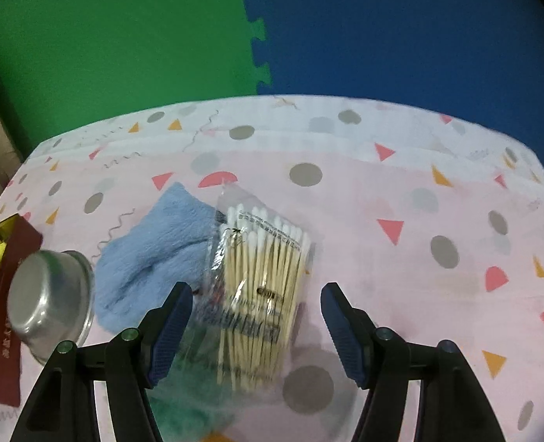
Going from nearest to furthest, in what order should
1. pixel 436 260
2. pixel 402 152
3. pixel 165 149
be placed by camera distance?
pixel 436 260 → pixel 402 152 → pixel 165 149

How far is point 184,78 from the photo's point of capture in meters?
0.323

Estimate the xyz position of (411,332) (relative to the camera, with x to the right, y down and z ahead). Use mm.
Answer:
(98, 76, 132)

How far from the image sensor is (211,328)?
0.110m

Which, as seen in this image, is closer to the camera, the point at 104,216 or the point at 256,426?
the point at 256,426

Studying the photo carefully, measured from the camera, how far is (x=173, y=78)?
321 millimetres

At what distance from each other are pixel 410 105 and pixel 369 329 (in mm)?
363

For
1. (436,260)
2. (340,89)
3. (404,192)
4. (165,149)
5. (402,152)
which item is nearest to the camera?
(436,260)

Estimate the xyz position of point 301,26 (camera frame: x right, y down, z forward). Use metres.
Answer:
(0.045, -0.264, 0.246)

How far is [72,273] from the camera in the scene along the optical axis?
0.157m

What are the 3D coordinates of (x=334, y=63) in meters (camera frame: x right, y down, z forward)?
(0.092, -0.223, 0.281)

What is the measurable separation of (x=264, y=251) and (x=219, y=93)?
1.042ft

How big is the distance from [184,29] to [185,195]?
30.8 cm

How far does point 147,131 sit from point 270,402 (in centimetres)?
36.2

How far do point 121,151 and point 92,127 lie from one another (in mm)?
197

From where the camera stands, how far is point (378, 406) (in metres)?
0.044

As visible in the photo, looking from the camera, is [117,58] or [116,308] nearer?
[116,308]

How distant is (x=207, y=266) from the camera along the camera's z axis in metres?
0.127

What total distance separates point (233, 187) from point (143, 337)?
0.170 meters

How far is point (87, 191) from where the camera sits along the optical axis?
9.57 inches

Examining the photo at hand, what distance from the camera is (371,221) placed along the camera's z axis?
0.188 metres

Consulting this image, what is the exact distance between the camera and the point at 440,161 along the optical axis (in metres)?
0.229

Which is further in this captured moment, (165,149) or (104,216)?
(165,149)
